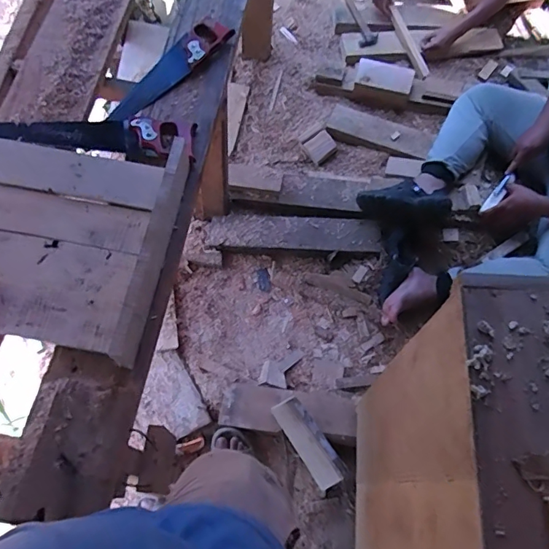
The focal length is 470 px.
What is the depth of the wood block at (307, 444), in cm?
129.5
